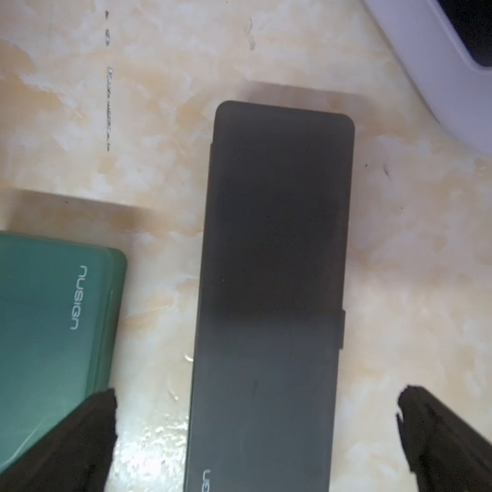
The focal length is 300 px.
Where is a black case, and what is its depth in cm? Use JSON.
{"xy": [268, 343], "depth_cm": 14.4}
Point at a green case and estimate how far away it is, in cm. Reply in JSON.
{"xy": [33, 292], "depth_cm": 13.8}
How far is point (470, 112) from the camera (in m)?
0.148
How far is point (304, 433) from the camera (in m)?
0.144
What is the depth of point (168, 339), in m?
0.166
